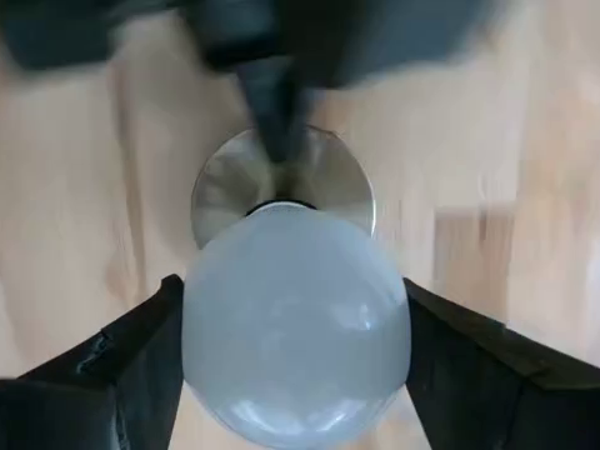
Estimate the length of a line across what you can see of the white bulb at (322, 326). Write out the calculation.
Actual size ~ 5.0 cm
Opposite edges: (184, 326), (409, 326)
Apparent size = 409 - 184 = 225 px
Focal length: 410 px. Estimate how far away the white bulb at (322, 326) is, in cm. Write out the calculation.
Depth = focal length * actual size / apparent size = 410 * 5.0 / 225 = 9.1 cm
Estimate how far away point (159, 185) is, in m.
0.233
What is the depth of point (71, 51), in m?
0.106
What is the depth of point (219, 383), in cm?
8.7
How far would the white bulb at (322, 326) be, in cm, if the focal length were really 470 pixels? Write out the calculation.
Depth = focal length * actual size / apparent size = 470 * 5.0 / 225 = 10.4 cm
